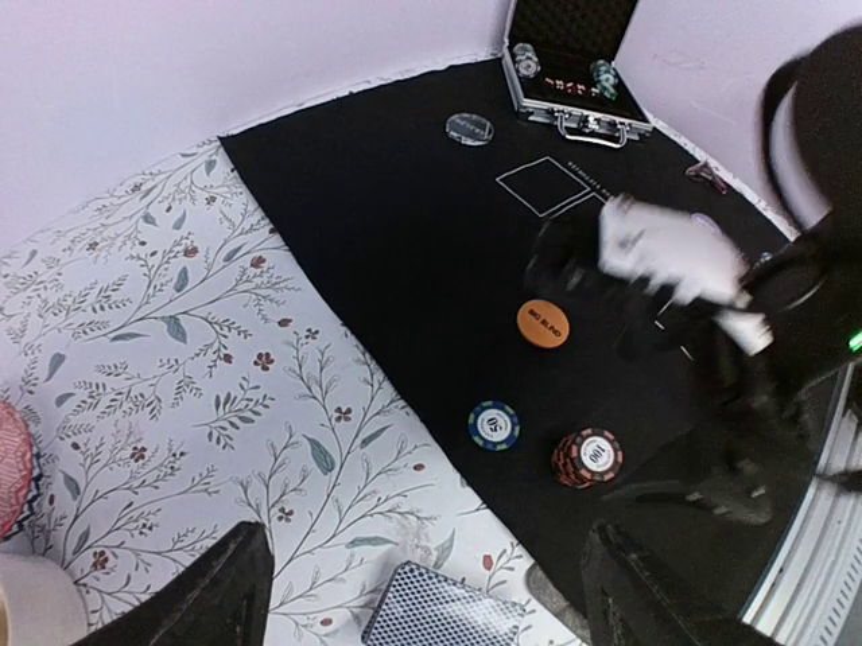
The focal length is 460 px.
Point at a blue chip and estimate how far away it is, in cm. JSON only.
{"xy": [494, 427], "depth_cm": 33.7}
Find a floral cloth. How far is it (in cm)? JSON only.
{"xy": [190, 386], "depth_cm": 32.9}
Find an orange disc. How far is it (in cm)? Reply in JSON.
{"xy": [543, 323], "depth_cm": 39.2}
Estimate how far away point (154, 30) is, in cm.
35.4
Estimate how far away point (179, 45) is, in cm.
38.8
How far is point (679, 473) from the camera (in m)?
0.15
